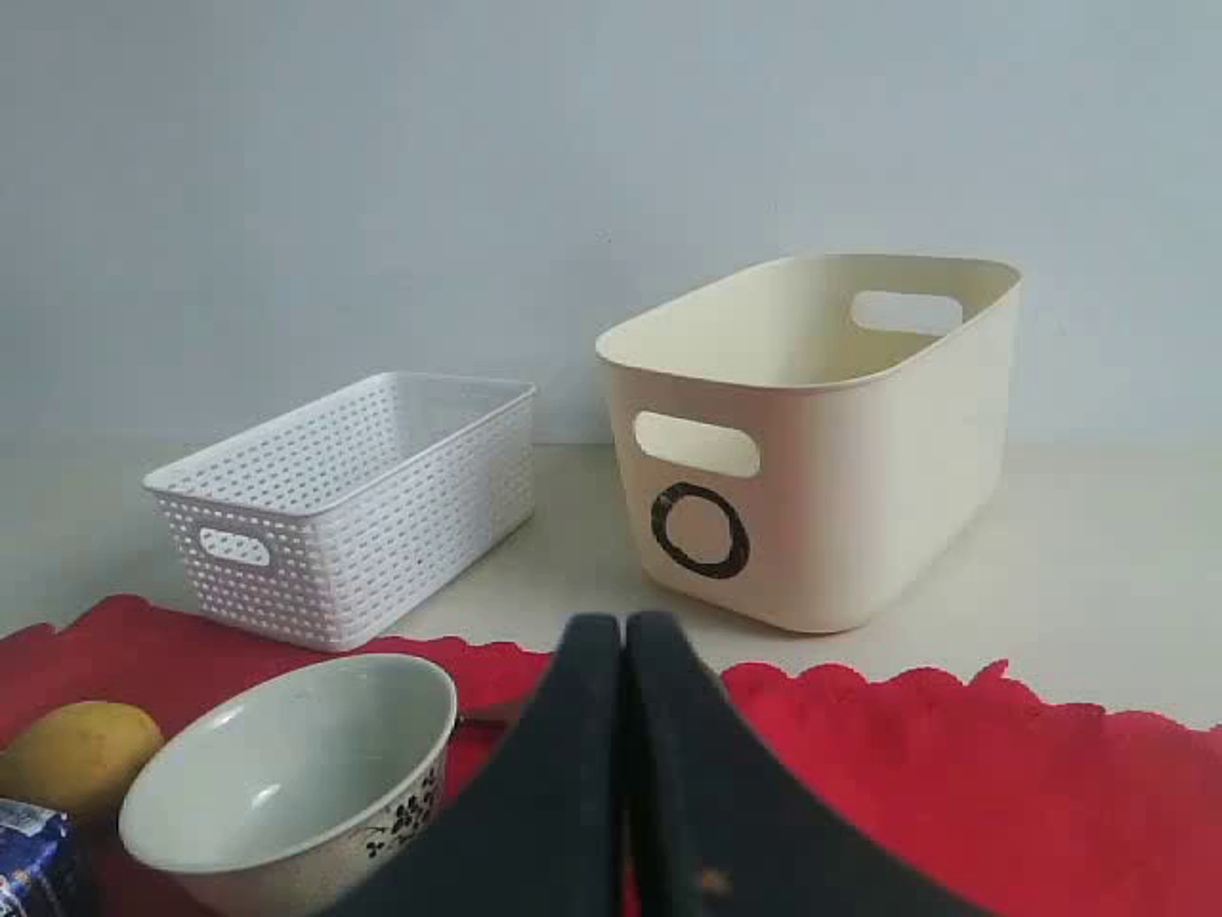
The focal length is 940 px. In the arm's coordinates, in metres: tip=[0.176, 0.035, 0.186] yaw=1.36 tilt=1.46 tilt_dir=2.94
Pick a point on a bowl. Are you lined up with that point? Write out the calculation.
Bowl: pixel (289, 772)
Going straight down, the gripper lands: below the picture
Gap right in the picture: about -0.159 m
Gap up in the picture: about 0.208 m
Picture right, in the arm's axes = (cos(yaw), sin(yaw)) = (cos(1.36), sin(1.36)) = (0.209, 0.978)
Picture up, in the arm's axes = (-sin(yaw), cos(yaw)) = (-0.978, 0.209)
Move = gap right * picture right + gap up * picture up = -0.159 * (0.209, 0.978) + 0.208 * (-0.978, 0.209) = (-0.237, -0.112) m
Goal = tip + move = (0.176, 0.035) + (-0.237, -0.112) = (-0.061, -0.077) m
Distance to move = sqrt((-0.237)^2 + (-0.112)^2) = 0.262 m
Lined up (within 0.02 m)? 0.262 >= 0.02, so no
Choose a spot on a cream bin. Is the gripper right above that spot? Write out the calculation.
Cream bin: pixel (821, 438)
Going straight down, the gripper lands: below the picture
Gap right in the picture: about 0.086 m
Gap up in the picture: about 0.279 m
Picture right, in the arm's axes = (cos(yaw), sin(yaw)) = (cos(1.36), sin(1.36)) = (0.209, 0.978)
Picture up, in the arm's axes = (-sin(yaw), cos(yaw)) = (-0.978, 0.209)
Move = gap right * picture right + gap up * picture up = 0.086 * (0.209, 0.978) + 0.279 * (-0.978, 0.209) = (-0.255, 0.142) m
Goal = tip + move = (0.176, 0.035) + (-0.255, 0.142) = (-0.079, 0.177) m
Distance to move = sqrt((-0.255)^2 + 0.142^2) = 0.292 m
Lined up (within 0.02 m)? 0.292 >= 0.02, so no
